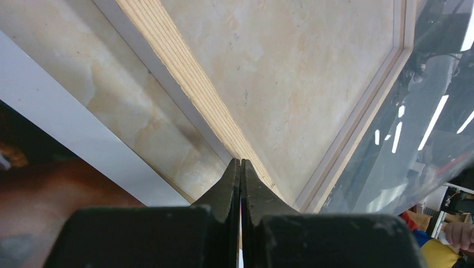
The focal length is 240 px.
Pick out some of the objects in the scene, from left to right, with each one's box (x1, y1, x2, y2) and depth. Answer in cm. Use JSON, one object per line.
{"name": "wooden frame", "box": [0, 31, 189, 207], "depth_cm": 8.4}
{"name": "wooden frame", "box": [93, 0, 416, 212], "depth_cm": 10.2}

